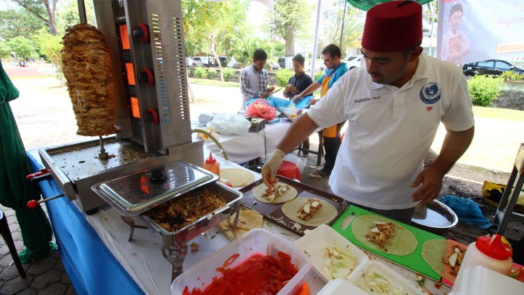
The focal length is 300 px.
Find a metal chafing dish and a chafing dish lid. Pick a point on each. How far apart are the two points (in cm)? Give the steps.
Metal chafing dish: pixel (164, 191), depth ≈ 77.3 cm
Chafing dish lid: pixel (151, 186), depth ≈ 80.2 cm
Offset in the image plane ≈ 4.5 cm
Depth offset = 80.2 - 77.3 = 2.9 cm
Straight-line distance = sqrt(offset in the image plane^2 + depth offset^2) = sqrt(4.5^2 + 2.9^2) = 5.4 cm
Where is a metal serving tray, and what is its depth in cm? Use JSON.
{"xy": [204, 219], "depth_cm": 69.8}
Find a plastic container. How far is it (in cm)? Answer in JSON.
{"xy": [322, 242], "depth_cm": 83.5}
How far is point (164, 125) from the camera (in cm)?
97.9
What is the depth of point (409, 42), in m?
0.89
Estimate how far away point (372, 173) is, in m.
1.07
